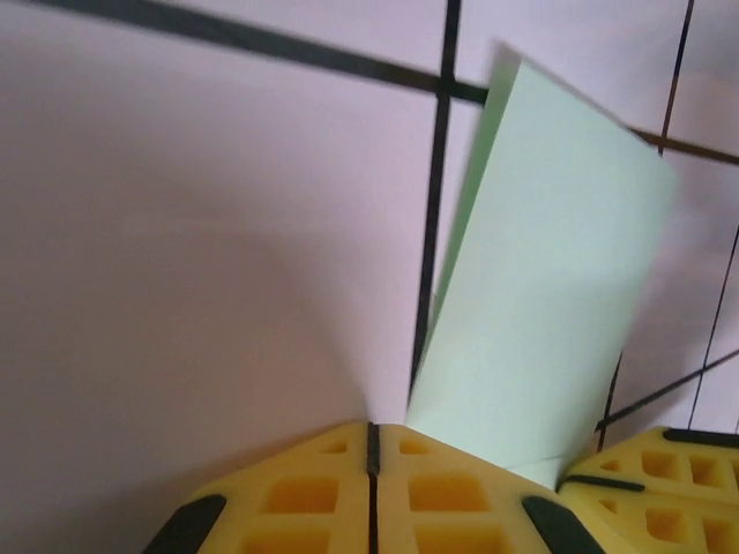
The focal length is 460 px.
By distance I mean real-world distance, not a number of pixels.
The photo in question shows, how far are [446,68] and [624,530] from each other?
0.137 meters

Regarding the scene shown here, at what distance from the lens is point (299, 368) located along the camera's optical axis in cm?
8.1

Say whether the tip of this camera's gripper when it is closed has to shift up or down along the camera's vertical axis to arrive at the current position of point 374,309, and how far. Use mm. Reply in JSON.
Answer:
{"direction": "up", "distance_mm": 28}

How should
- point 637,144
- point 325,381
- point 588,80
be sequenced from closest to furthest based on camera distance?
point 325,381 → point 588,80 → point 637,144

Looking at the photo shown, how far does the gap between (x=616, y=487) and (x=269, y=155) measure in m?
0.146

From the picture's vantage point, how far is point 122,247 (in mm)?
60

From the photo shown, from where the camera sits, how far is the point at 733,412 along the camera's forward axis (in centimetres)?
28.6

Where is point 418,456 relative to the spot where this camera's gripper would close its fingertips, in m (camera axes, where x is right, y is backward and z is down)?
(0.007, 0.018, -0.005)

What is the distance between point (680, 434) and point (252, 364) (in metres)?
0.150

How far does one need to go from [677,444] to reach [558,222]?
91 mm

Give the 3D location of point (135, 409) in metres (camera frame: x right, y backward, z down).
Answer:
(-0.034, -0.066, 0.019)

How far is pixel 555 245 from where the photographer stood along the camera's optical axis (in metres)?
0.122

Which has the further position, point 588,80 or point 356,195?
point 588,80

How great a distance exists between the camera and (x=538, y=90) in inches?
4.07

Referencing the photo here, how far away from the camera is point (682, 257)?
0.178 m

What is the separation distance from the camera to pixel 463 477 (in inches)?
2.79

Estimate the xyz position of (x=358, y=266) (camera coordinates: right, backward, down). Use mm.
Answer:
(-2, -84, -3)

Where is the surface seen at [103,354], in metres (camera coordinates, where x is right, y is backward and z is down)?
(-0.036, -0.062, 0.010)

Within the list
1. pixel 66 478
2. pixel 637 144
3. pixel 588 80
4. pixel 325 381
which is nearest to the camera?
pixel 66 478

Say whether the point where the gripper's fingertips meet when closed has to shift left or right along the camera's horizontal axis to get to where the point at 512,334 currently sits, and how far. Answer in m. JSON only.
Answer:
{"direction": "right", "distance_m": 0.036}

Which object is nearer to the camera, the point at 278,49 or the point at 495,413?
the point at 278,49

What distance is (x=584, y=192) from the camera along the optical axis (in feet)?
0.409

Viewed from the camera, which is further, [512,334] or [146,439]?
[512,334]

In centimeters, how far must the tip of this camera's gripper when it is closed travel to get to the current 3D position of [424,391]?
1.7

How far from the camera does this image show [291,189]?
7.3 centimetres

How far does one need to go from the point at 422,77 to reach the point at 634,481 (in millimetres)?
138

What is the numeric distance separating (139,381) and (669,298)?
7.48 inches
